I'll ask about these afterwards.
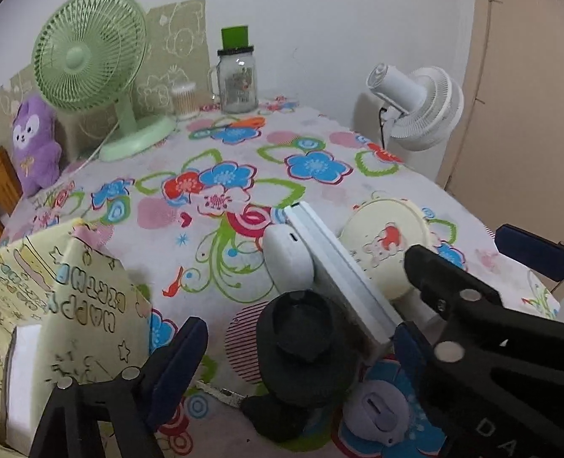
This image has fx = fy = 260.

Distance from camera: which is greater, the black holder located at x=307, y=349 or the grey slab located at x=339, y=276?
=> The grey slab
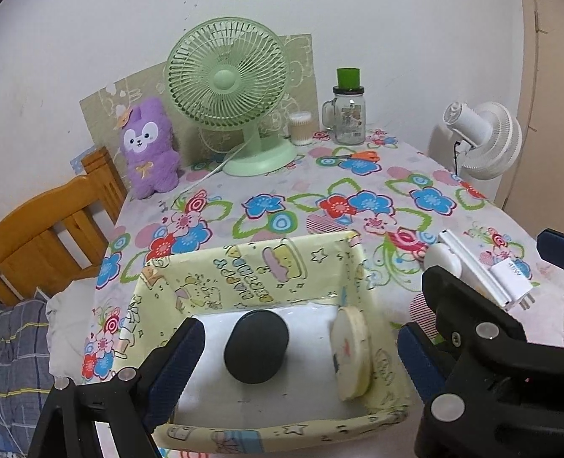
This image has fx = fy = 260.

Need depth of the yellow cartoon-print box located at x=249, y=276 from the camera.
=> 23 cm
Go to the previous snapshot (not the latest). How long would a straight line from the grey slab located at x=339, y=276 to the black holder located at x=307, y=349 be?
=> 5 cm
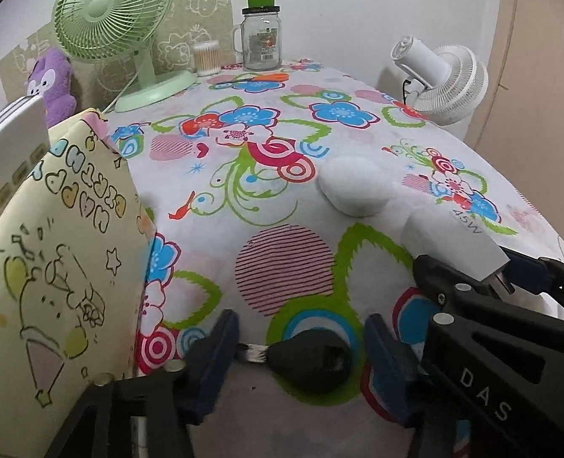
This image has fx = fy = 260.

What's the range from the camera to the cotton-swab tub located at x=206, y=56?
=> 43 cm
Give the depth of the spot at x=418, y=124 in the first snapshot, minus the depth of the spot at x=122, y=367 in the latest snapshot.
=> 50 cm
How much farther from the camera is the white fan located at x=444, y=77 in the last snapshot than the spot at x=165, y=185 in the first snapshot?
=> 21 cm
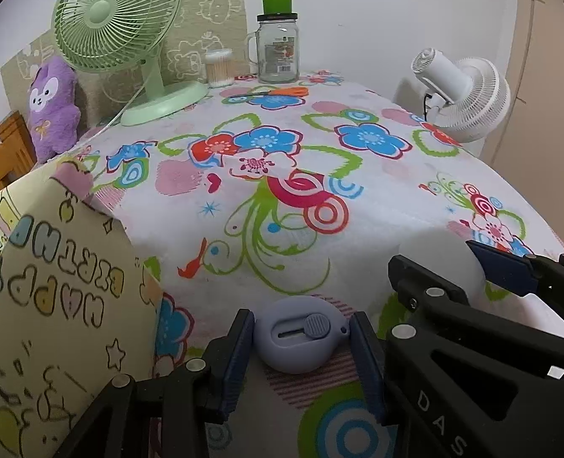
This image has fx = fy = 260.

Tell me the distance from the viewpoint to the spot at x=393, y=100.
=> 68 cm
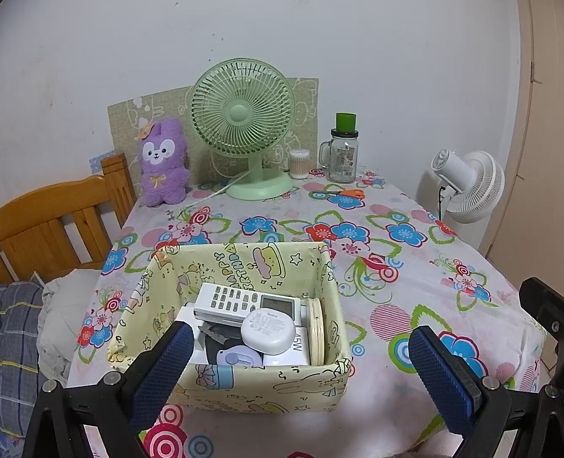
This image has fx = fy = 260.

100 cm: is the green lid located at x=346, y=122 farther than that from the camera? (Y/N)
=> N
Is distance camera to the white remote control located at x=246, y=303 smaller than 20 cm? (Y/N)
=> N
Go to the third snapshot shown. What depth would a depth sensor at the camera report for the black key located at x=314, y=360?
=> 10 cm
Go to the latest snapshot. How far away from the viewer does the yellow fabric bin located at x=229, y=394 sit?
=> 17 cm
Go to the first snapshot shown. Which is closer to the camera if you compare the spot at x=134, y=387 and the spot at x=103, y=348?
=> The spot at x=134, y=387
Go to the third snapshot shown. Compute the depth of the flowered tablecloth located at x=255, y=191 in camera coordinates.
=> 19 cm
